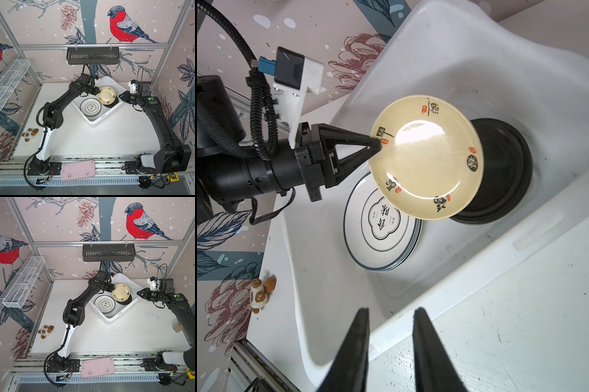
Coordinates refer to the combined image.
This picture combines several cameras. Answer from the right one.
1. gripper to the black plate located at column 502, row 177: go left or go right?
right
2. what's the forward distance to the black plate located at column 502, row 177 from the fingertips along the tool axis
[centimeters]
22.3 centimeters
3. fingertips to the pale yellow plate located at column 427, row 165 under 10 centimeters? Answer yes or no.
no
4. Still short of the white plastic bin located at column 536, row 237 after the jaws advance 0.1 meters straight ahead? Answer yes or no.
no
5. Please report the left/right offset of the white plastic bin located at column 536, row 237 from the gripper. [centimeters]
11.1 centimeters right
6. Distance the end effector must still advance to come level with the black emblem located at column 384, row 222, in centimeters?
28.4 centimeters
